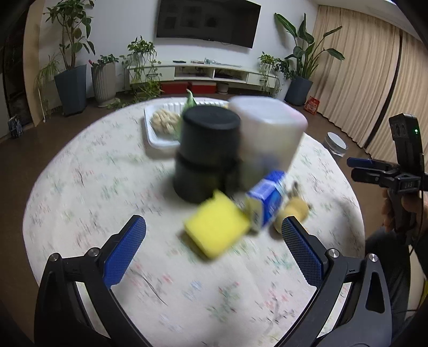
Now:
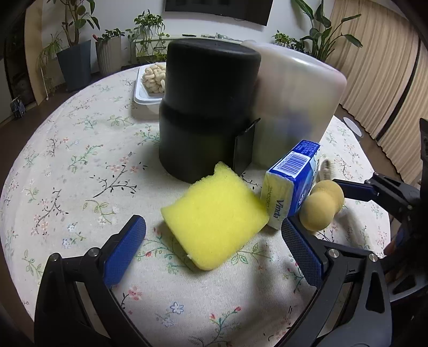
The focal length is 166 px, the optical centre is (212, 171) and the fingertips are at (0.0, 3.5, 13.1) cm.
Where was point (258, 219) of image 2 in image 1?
[244, 225]
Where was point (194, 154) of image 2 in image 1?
[201, 186]
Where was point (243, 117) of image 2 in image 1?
[230, 162]
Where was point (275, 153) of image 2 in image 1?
[254, 180]
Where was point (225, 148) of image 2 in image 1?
[220, 181]
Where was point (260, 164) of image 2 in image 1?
[244, 187]
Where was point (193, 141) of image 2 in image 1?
[201, 179]
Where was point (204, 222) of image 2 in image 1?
[210, 229]
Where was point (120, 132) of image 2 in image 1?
[139, 168]
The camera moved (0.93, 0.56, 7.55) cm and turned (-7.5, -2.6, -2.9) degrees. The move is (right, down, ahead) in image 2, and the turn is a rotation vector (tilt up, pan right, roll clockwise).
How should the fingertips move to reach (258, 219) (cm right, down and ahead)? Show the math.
Same point in image 1: (244, 225)
Lens distortion: too large to triangulate
Depth ≈ 11.5 cm
Right of the camera ≈ 3.4 cm
Down from the camera ≈ 3.5 cm
From the fingertips = (right, down, depth) - fingertips = (3.4, 3.5, 11.5) - (0.0, 3.5, 13.1) = (3.4, 0.0, -1.6) cm
Would closing now pinch that exact spot? maybe
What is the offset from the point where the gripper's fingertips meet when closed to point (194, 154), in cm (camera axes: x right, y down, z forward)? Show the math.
Same point in image 1: (201, 186)
Lens distortion: small
Without the rotation = (201, 186) rotated by (7.5, 2.6, 2.9) degrees = (208, 164)
Disparity in x = 208 - 194 = 14 px
Pixels from centre = 208 - 212 = -4 px
Depth = (focal length · move right - pixels from centre · move ahead) / disparity = (166 · 0.93 - (-4) · 7.55) / 14 = (154.38 - (-30.2)) / 14 = 184.58 / 14 = 13.2 cm
Right of the camera = (x - centre x) · depth / focal length = (194 - 212) · 13.2 / 166 = -1.4 cm
Down from the camera = (y - centre y) · depth / focal length = (154 - 171) · 13.2 / 166 = -1.4 cm
From the fingertips = (right, down, depth) - fingertips = (-1.4, -1.4, 13.2) - (0.0, 3.5, 13.1) = (-1.4, -4.9, 0.1) cm
Would closing now pinch that exact spot? no
